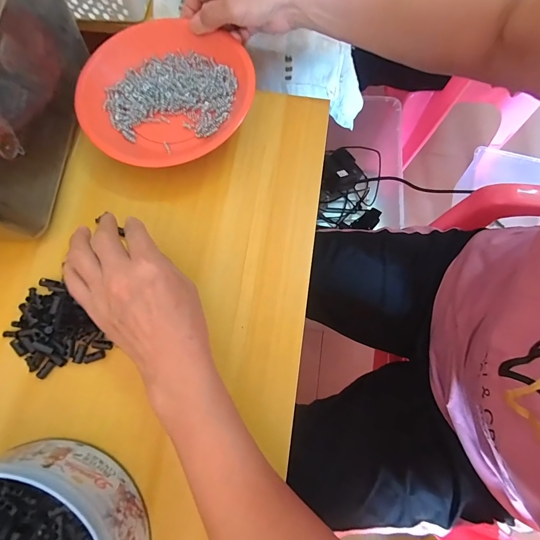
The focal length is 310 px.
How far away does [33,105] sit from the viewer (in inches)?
12.07

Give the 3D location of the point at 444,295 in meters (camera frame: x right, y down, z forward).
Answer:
(0.236, 0.035, 0.414)

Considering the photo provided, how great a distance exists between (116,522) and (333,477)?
0.245 m

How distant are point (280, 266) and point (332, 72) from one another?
1.134 ft

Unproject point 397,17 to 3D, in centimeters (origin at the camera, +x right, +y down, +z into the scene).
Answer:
(13.1, -25.9, 32.1)

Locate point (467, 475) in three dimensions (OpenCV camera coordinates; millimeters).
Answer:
(220, 229, 336)

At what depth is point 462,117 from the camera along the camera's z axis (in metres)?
0.868

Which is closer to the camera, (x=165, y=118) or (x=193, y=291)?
(x=193, y=291)

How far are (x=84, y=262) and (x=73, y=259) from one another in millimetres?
12

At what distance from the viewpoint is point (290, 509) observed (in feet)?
0.675

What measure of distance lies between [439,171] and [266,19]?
85.3cm

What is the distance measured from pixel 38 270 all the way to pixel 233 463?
288mm

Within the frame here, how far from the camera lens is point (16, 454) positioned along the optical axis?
0.253 metres

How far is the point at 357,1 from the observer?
12.62 inches

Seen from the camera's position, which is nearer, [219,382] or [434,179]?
[219,382]

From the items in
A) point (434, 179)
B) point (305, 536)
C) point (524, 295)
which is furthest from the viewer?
point (434, 179)

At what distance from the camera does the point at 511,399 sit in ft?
0.679

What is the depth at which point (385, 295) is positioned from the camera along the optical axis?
0.450 m

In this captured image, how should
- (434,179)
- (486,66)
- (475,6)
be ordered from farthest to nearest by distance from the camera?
(434,179), (486,66), (475,6)

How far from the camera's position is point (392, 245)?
1.534ft

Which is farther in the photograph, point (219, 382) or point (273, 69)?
point (273, 69)

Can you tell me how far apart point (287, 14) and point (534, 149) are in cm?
79.3

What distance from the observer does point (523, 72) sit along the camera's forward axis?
281 millimetres
